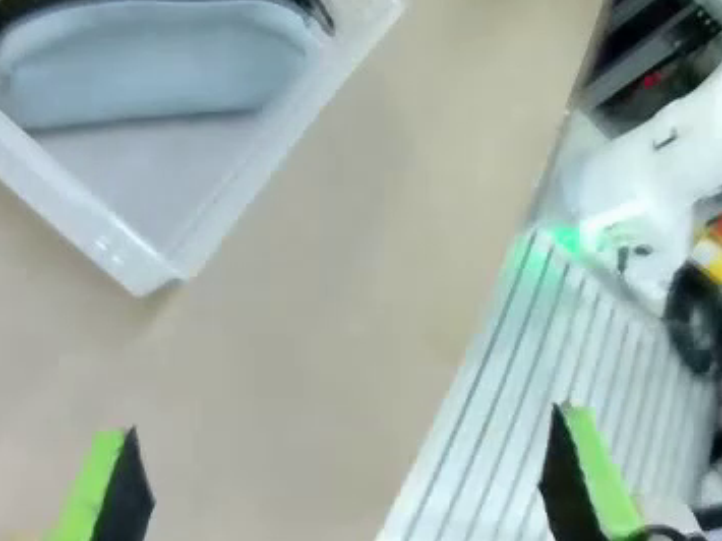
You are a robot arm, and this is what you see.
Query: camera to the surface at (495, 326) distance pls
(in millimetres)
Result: 758 millimetres
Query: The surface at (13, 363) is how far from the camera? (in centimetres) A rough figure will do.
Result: 36 centimetres
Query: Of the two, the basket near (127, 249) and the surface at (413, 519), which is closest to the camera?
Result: The basket near (127, 249)
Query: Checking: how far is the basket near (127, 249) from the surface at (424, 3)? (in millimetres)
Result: 412 millimetres
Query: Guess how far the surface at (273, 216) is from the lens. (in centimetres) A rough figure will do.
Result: 49 centimetres
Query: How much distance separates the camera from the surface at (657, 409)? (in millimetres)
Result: 872 millimetres
